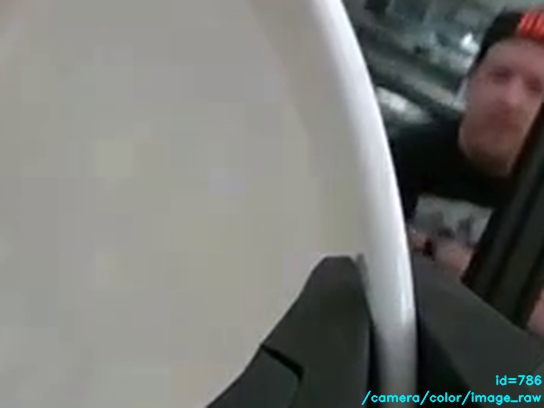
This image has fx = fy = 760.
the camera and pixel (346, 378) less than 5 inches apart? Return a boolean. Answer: True
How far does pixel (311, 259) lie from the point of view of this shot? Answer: 4.8 inches
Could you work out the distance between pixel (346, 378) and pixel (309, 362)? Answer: 0.2 inches
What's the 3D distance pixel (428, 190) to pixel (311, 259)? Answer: 51.6 inches
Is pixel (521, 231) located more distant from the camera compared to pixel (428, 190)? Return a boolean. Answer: False
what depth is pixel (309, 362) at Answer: 2.8 inches
